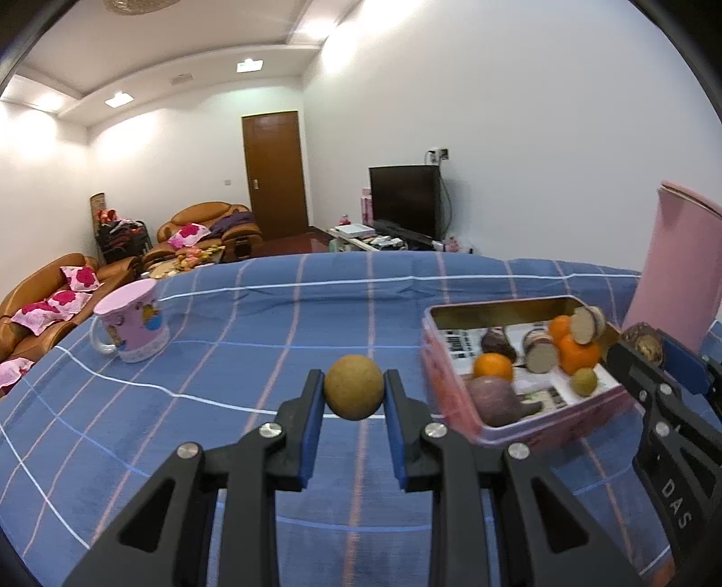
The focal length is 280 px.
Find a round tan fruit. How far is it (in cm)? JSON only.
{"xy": [354, 393], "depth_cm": 10.2}
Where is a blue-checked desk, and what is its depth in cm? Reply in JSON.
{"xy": [226, 361], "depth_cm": 27.3}
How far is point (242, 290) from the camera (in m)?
0.356
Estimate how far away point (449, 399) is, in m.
0.182
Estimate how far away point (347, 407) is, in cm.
10.2
